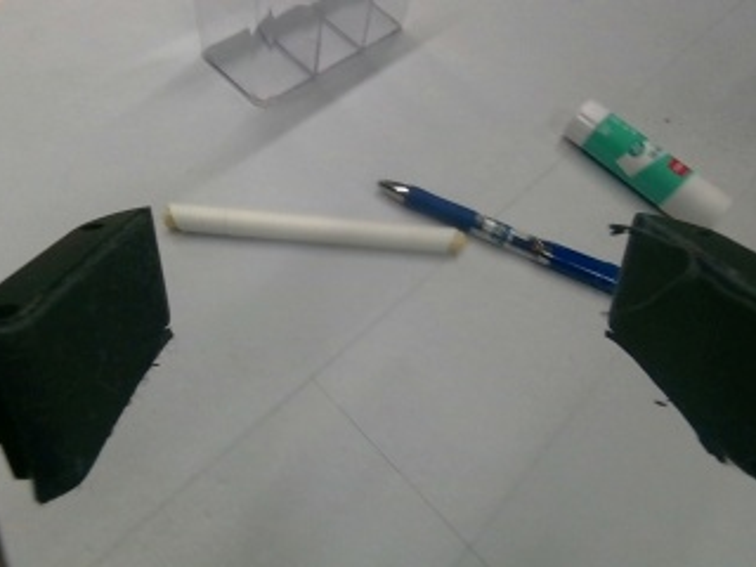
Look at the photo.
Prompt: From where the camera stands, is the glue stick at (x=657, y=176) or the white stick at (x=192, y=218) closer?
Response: The white stick

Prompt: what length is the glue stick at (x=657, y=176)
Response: 9.5 cm

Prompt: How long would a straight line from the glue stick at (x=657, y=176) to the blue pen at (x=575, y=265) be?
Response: 7.9 cm

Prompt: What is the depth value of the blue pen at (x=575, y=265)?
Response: 26.2 cm

